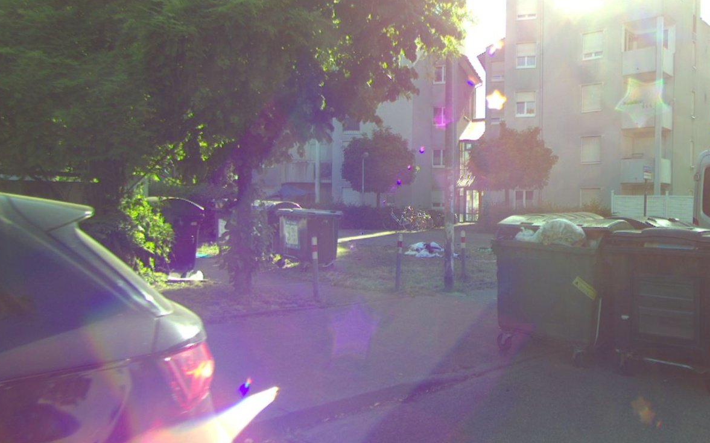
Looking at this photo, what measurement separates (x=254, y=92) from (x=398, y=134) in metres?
24.6

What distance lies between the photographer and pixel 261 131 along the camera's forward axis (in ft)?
26.2

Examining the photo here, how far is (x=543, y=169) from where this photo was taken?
92.2 ft

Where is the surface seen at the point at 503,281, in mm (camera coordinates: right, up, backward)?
(1605, -629, -6441)

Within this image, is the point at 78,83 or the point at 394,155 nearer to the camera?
the point at 78,83

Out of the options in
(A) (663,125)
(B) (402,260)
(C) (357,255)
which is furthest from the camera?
(A) (663,125)

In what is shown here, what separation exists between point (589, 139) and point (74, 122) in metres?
29.7

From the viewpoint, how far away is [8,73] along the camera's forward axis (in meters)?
6.96

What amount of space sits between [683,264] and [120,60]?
631 centimetres

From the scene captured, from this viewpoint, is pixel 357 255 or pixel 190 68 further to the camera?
pixel 357 255

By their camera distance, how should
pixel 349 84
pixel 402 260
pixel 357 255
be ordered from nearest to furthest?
pixel 349 84 < pixel 402 260 < pixel 357 255

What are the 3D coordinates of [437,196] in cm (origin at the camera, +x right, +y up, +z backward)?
(558, 162, -3999)

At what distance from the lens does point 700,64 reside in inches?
1305

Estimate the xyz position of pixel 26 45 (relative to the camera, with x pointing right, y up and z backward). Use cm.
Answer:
(-388, 201, -715)

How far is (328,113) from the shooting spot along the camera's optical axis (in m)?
9.54

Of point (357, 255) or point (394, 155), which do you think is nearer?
point (357, 255)

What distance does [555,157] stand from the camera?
27.9m

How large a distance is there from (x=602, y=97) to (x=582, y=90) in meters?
1.18

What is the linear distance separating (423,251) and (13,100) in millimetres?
11066

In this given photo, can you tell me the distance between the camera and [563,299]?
19.5 feet

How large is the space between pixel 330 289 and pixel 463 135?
3196 cm

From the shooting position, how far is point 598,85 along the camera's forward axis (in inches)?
1240

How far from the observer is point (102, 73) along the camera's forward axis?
735cm
